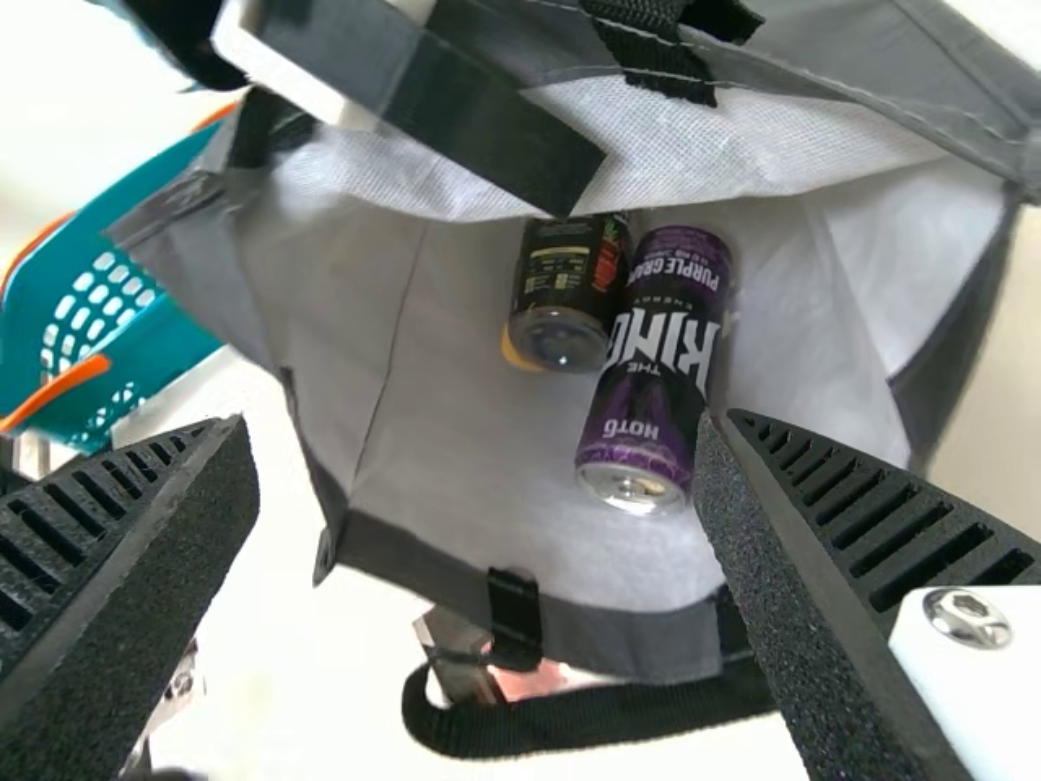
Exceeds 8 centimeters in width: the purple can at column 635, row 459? nope
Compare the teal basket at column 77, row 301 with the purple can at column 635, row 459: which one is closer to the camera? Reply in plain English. The closer one is the purple can.
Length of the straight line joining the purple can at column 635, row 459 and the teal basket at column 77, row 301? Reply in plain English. ~64.9 centimeters
